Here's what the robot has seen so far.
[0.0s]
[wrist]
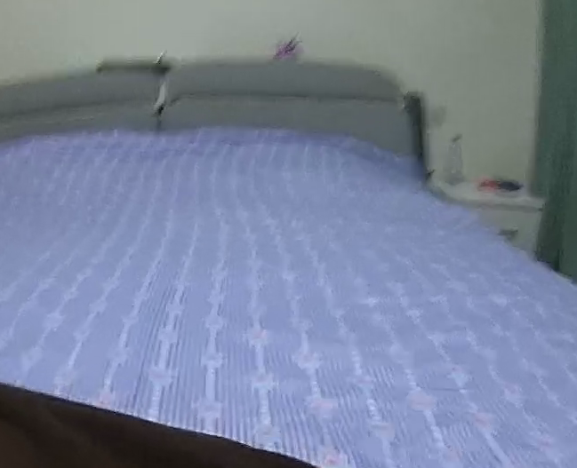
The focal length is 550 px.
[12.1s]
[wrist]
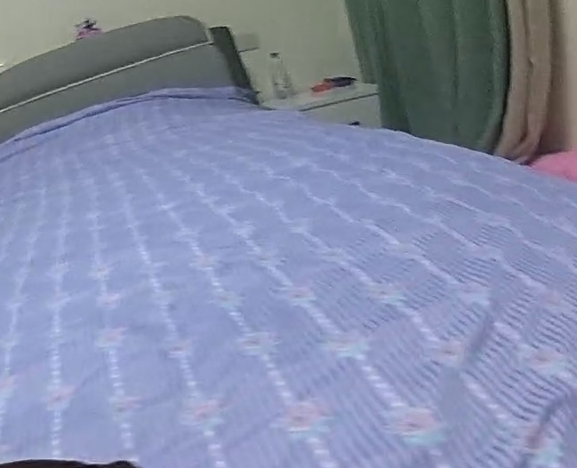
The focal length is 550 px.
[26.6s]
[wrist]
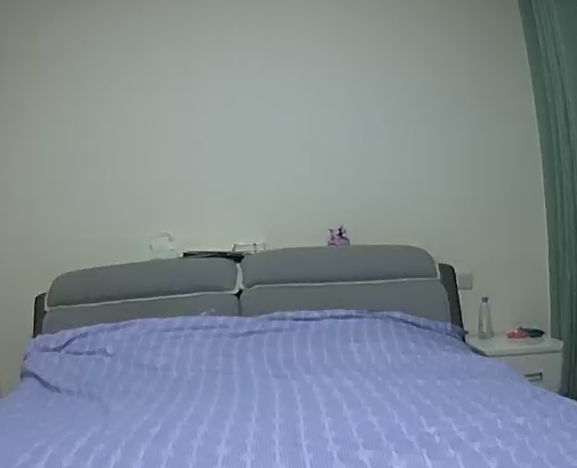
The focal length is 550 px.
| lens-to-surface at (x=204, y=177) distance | 265.0 cm |
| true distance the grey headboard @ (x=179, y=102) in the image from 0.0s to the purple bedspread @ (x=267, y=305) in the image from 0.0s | 138.1 cm |
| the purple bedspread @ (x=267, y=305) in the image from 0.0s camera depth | 71.5 cm |
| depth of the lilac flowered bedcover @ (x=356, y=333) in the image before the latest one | 35.2 cm |
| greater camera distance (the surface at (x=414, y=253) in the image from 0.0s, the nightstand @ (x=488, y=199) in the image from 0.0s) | the nightstand @ (x=488, y=199) in the image from 0.0s |
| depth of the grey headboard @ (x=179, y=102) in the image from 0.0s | 191.8 cm |
